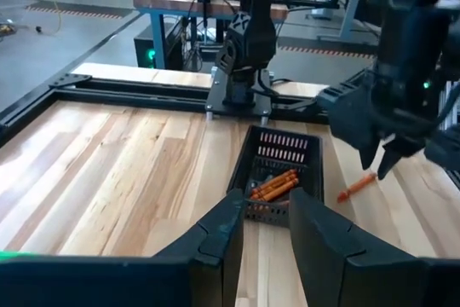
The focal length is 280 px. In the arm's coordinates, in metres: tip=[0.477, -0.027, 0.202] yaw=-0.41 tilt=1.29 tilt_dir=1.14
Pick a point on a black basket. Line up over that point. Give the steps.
Black basket: pixel (278, 171)
Spot straight below the gripper: below the picture
Offset right in the picture ≈ 0.053 m
Offset up in the picture ≈ 0.253 m
Picture right, in the arm's axes = (cos(yaw), sin(yaw)) = (cos(-0.41), sin(-0.41)) = (0.917, -0.399)
Picture up, in the arm's axes = (-sin(yaw), cos(yaw)) = (0.399, 0.917)
Move = offset right · picture right + offset up · picture up = 0.053 · (0.917, -0.399) + 0.253 · (0.399, 0.917) = (0.150, 0.211) m
Goal = tip + move = (0.477, -0.027) + (0.150, 0.211) = (0.627, 0.184) m
Length of the move = √(0.150² + 0.211²) = 0.259 m
Already lined up (within 0.02 m)? 0.259 ≥ 0.02, so no
